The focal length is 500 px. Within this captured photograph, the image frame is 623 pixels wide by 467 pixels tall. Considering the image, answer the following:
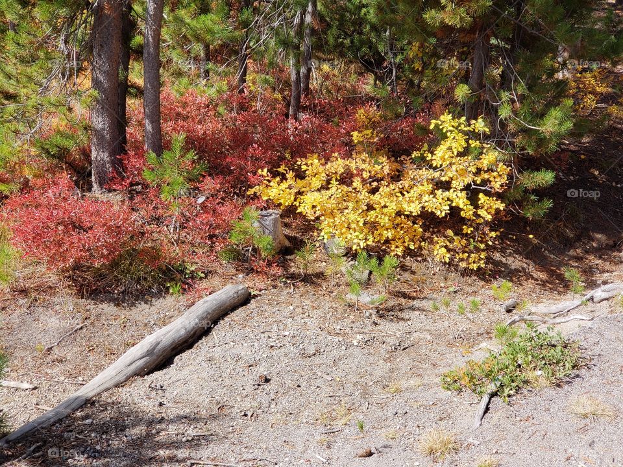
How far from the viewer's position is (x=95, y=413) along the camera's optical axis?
4.25m

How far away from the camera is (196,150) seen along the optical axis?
24.5 ft

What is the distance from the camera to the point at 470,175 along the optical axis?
6.25 m

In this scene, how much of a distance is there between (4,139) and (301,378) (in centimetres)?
518

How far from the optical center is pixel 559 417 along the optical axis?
357 cm

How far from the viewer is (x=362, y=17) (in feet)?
29.0

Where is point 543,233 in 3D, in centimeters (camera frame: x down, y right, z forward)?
(1, 359, 781)

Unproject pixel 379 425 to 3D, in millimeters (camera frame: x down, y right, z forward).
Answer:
(1506, 531, 3947)

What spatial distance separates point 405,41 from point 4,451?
24.2ft

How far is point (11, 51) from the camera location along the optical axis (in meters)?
6.35

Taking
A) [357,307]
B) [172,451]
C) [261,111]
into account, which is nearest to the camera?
[172,451]

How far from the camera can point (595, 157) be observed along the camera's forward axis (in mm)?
9641

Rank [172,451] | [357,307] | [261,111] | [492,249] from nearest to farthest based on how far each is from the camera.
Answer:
[172,451]
[357,307]
[492,249]
[261,111]

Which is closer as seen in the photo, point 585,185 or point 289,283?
point 289,283

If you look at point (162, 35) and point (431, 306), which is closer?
point (431, 306)

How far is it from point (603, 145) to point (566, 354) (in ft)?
24.6

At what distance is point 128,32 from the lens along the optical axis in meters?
7.67

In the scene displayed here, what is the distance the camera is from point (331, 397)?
4453 mm

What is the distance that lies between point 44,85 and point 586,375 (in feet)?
22.7

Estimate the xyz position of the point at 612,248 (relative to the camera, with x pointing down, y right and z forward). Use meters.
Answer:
(0.23, 4.66, 7.79)

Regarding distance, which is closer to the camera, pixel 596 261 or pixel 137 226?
pixel 137 226

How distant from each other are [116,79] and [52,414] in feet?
15.8

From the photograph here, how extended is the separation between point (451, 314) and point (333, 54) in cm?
554
